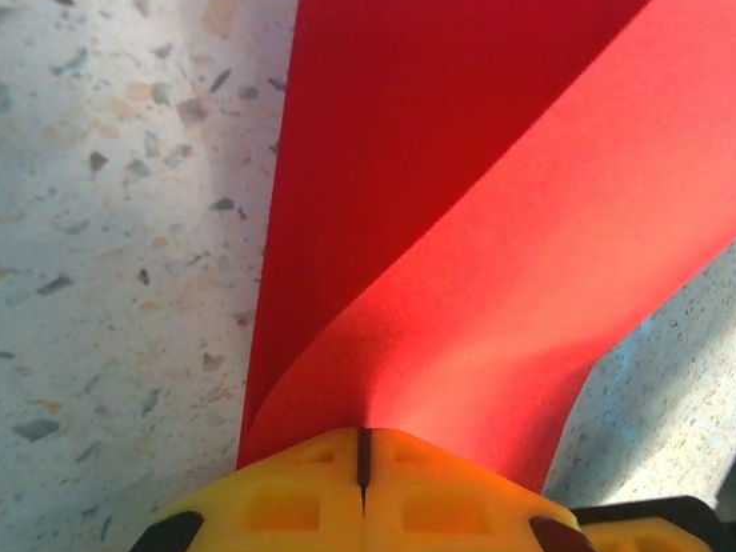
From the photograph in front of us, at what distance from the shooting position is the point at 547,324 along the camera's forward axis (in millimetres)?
119

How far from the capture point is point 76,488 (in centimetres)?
6.4

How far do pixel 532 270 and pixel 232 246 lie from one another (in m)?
0.064

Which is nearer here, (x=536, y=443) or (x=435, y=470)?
(x=435, y=470)

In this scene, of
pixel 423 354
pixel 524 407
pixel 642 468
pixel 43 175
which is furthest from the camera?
pixel 642 468

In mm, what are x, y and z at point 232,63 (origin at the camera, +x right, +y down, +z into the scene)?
(-16, -25, 59)

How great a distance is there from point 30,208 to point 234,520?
4.2cm

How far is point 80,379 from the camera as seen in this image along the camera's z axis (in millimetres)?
60

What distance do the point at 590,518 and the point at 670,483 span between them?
0.126 m

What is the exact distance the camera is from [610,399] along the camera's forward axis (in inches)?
6.44

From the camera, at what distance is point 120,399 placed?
0.064m

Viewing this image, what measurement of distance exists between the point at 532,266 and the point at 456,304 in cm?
2.1

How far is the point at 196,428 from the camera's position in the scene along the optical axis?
0.073m

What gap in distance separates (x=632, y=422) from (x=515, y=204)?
0.128 m

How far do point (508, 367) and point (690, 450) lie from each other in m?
0.184

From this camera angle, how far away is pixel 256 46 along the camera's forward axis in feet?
0.198

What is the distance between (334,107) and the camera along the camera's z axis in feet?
0.219

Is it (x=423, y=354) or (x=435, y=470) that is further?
(x=423, y=354)

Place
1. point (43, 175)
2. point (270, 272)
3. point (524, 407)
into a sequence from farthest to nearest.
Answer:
point (524, 407)
point (270, 272)
point (43, 175)

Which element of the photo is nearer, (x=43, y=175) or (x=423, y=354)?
(x=43, y=175)

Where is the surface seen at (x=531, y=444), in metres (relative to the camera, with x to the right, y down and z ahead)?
(0.043, 0.044, 0.138)

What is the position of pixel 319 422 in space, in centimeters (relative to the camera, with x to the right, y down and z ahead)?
(-0.8, 2.4, 8.6)

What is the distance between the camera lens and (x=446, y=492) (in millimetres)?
70
